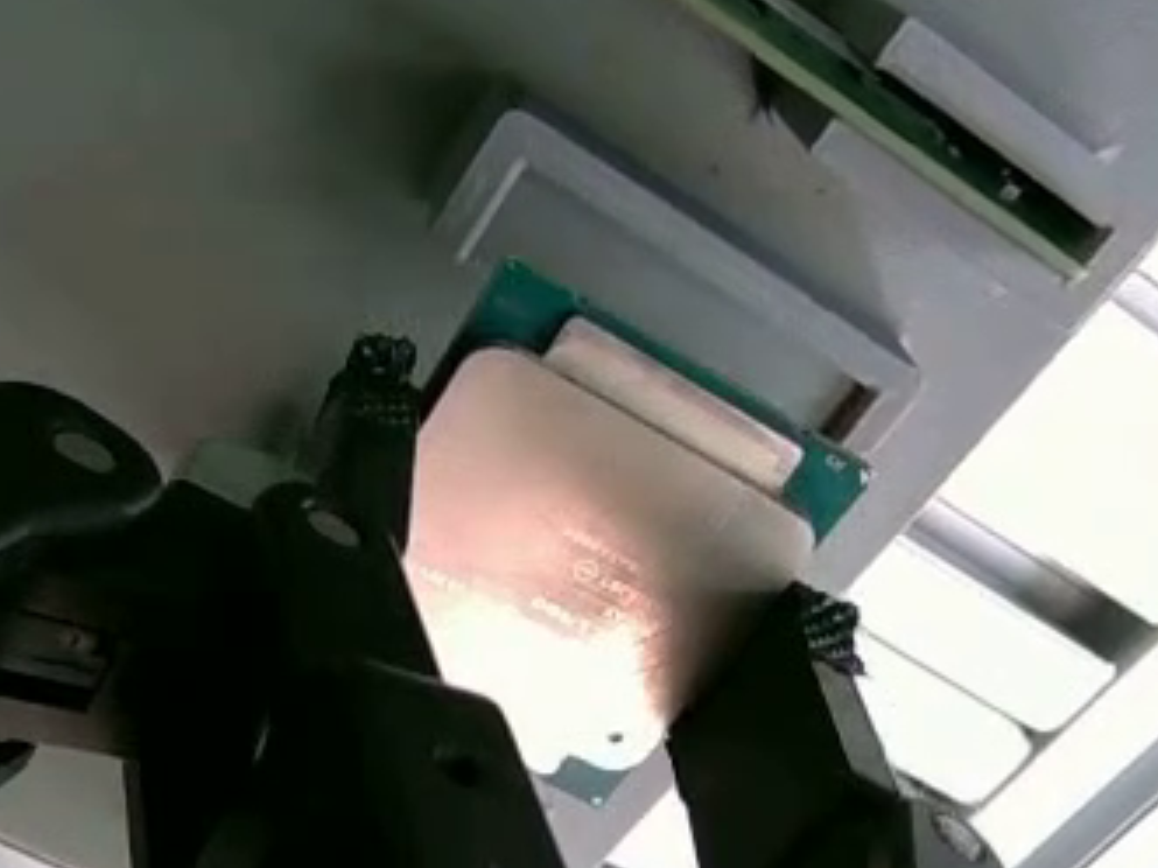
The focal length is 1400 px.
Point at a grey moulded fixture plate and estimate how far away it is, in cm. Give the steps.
Position in the image: (540, 194)
Edge pixels: (454, 161), (917, 384)
Size in pixels = √((917 - 454)² + (384 - 161)²) = 514 px
Actual size ≈ 5.9 cm
Distance from the camera = focal length × actual size / size in pixels = 1400 × 5.9 / 514 = 16.1 cm
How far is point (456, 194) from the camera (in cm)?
15.0
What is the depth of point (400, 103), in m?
0.156
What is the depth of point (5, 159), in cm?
16.0
